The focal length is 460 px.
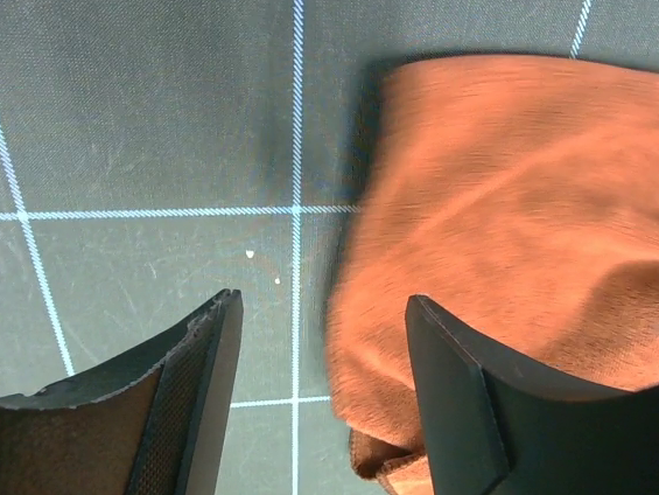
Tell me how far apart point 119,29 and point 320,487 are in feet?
0.848

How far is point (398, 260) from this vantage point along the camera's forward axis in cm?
19.7

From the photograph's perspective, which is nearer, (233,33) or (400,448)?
(233,33)

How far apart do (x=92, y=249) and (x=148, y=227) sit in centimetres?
2.5

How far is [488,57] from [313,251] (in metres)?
0.101

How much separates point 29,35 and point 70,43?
1.2cm

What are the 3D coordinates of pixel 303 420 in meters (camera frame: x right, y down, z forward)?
(-0.014, 0.093, 0.246)

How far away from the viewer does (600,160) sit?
0.186 m

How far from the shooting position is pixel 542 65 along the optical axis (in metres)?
0.167

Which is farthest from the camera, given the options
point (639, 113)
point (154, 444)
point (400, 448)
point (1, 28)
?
point (400, 448)

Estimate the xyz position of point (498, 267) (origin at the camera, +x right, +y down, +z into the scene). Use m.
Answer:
(0.076, 0.009, 0.206)

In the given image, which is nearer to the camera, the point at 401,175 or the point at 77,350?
the point at 401,175

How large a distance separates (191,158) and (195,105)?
0.019m

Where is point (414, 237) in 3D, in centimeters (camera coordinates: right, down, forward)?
(3.6, -0.4, 19.2)

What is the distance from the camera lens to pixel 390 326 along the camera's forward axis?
0.210 metres

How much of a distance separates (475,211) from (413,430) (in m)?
0.123

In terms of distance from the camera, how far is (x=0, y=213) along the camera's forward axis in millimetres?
172

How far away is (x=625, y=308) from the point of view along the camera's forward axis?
0.223m

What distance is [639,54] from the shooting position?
173mm

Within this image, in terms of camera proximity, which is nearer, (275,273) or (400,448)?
(275,273)

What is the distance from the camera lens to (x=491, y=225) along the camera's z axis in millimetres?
192

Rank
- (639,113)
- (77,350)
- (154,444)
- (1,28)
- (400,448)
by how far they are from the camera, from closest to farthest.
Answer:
(154,444) → (1,28) → (639,113) → (77,350) → (400,448)

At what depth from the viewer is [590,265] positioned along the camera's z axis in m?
0.214
